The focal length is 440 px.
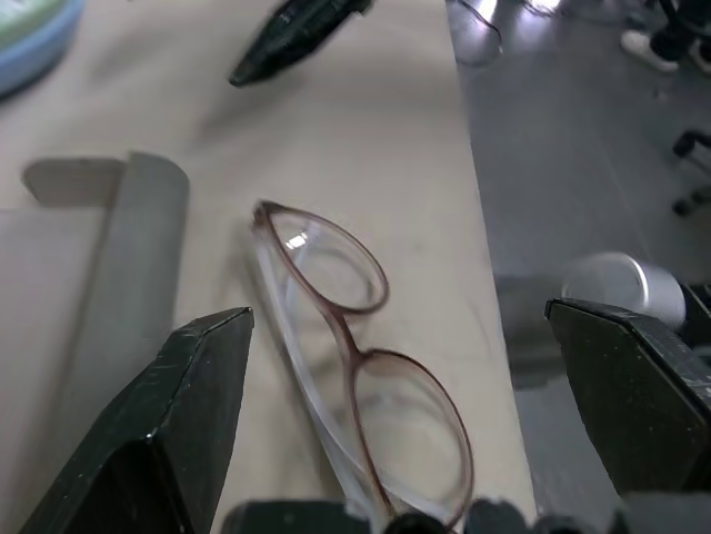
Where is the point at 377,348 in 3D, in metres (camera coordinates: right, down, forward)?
(0.008, 0.029, 0.159)

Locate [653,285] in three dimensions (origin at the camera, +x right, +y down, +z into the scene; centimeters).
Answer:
(21.9, 1.2, 31.8)

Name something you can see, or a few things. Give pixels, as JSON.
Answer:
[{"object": "glasses", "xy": [356, 368]}]

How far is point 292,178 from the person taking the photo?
19.7 centimetres

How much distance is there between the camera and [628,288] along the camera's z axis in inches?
12.61

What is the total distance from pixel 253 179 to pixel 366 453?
0.122 m

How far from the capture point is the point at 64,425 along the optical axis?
0.104 meters

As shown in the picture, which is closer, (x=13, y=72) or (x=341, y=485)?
(x=341, y=485)

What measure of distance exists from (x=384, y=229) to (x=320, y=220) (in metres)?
0.028

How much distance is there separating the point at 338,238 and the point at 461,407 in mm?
81

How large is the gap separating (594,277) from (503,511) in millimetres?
332

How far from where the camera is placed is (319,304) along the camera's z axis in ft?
0.539

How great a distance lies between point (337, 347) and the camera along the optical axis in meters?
0.156

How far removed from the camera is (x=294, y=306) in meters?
0.163

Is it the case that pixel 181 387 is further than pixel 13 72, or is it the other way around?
pixel 13 72

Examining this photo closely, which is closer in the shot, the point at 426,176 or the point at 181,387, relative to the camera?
the point at 181,387

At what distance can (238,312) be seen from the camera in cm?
9.6

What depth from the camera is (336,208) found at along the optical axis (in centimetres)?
19.2
